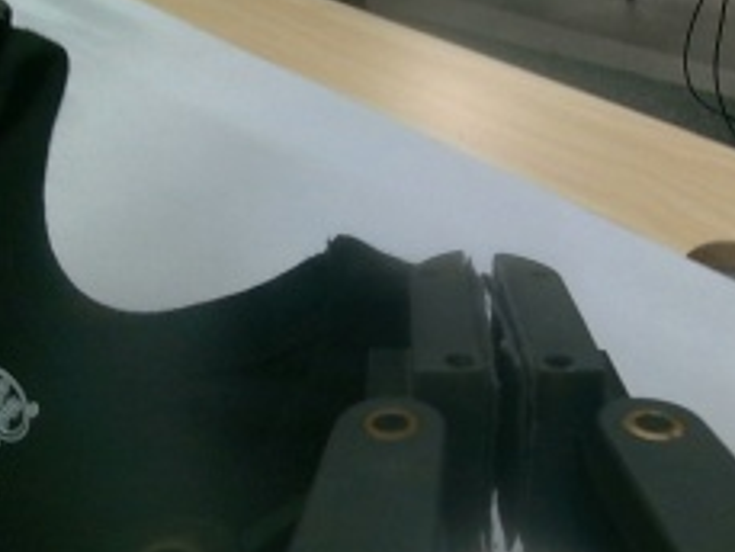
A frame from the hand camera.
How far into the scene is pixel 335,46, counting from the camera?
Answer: 46.1 centimetres
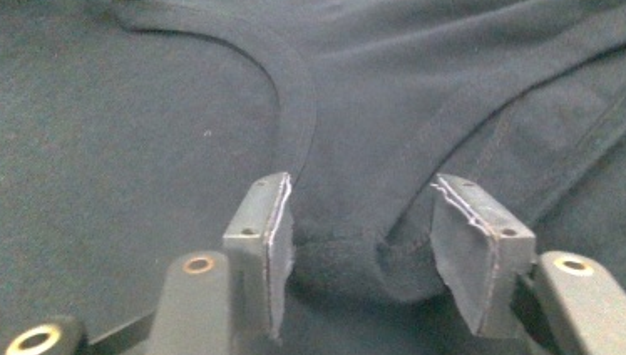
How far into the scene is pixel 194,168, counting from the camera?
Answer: 15.7 centimetres
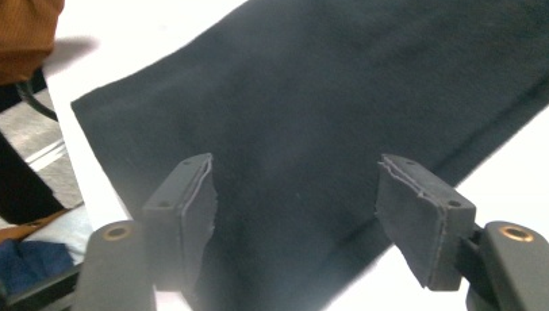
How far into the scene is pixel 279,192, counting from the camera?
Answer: 13.3 centimetres
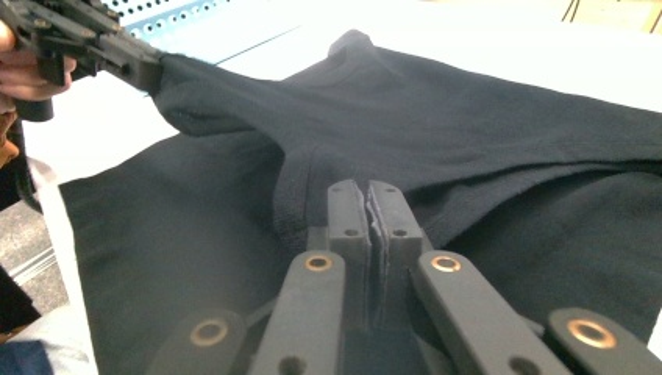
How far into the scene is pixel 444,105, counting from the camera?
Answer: 26.2 centimetres
